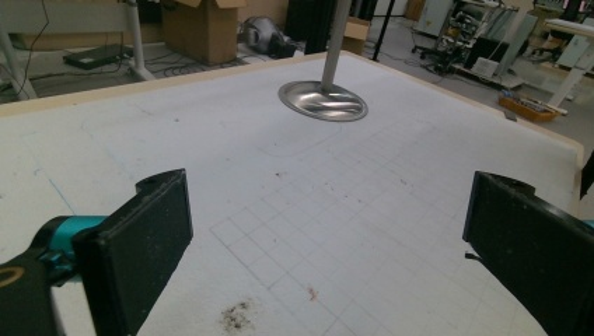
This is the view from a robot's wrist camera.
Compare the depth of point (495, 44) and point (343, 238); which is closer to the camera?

Point (343, 238) is in front.

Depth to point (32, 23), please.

Approximately 147 centimeters.

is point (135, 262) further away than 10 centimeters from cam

no

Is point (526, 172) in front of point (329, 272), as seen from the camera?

no

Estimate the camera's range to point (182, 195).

Estimated at 8 centimeters.

